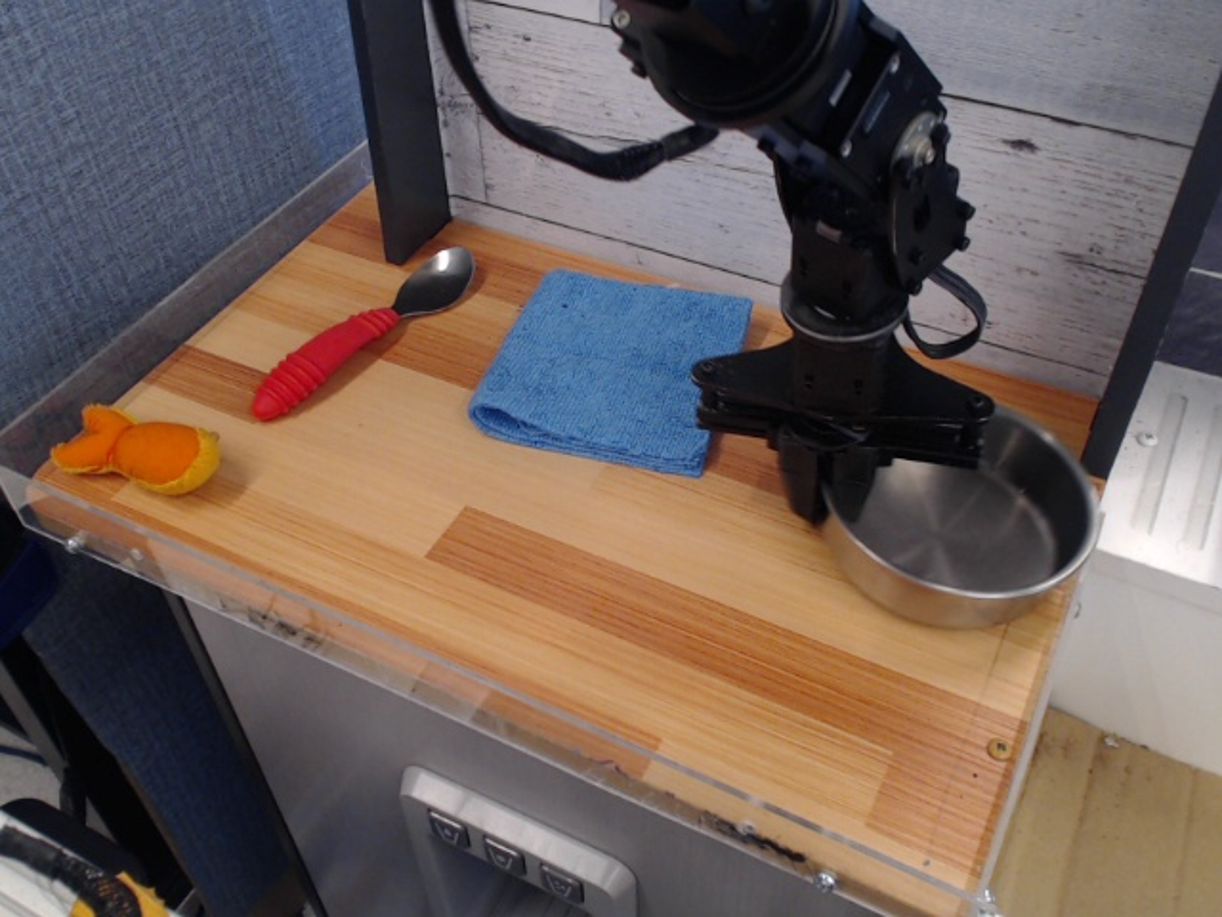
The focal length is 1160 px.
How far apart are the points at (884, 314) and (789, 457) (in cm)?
7.5
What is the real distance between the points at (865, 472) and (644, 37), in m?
0.207
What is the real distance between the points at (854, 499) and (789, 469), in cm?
2.7
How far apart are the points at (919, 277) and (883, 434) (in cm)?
7.3
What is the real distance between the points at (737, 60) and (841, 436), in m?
0.203
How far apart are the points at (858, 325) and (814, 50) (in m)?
0.124
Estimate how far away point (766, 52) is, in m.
0.241
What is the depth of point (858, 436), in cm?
40.7
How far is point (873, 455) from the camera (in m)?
0.404
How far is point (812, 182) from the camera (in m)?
0.356
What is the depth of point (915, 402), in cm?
39.6
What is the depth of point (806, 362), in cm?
38.1
